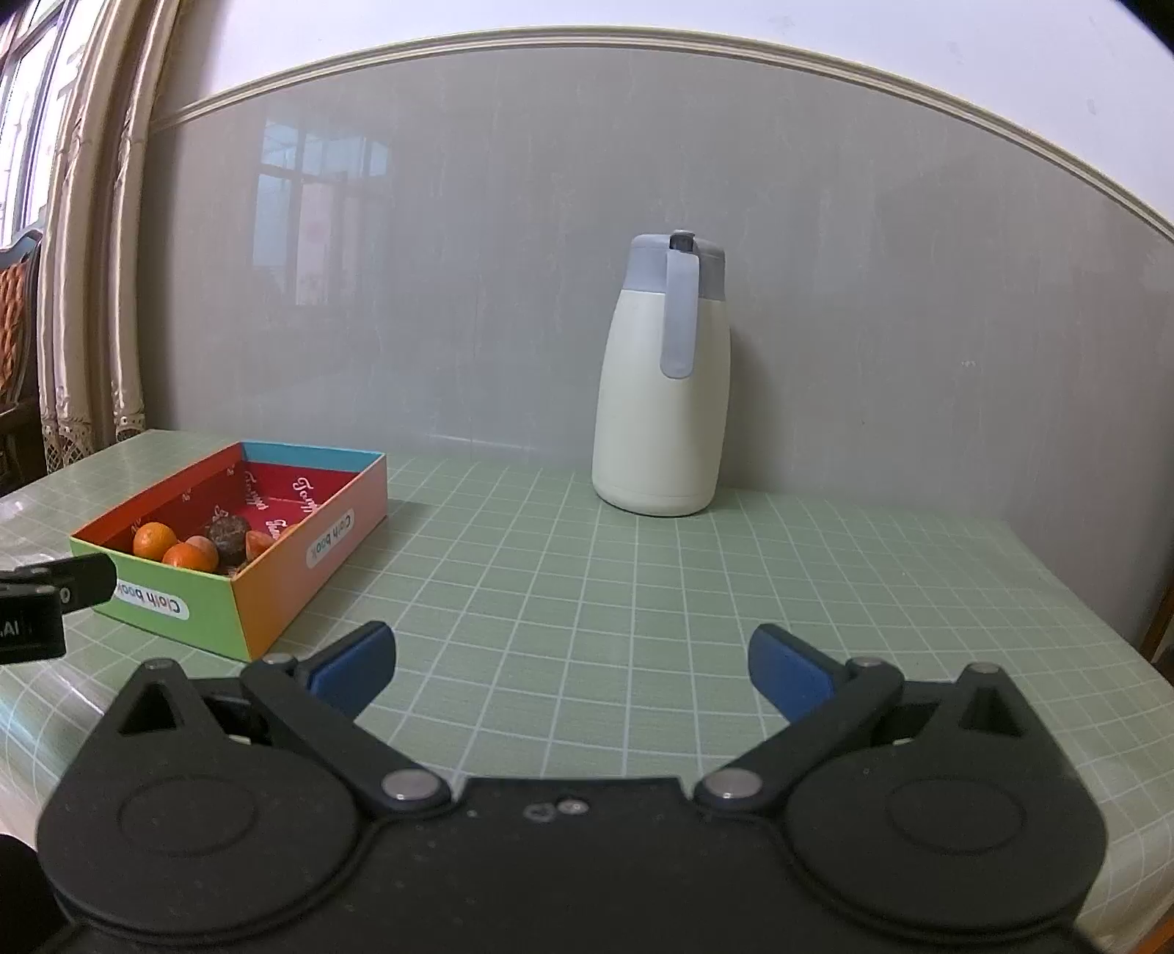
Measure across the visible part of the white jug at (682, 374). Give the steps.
Actual size: about 12.2 cm
Opposite edges: (602, 366), (729, 379)
Size in the image = sqrt((729 - 602)^2 + (379 - 366)^2) = 128 px
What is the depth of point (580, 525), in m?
0.503
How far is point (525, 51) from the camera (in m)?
0.503
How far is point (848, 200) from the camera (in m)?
0.509
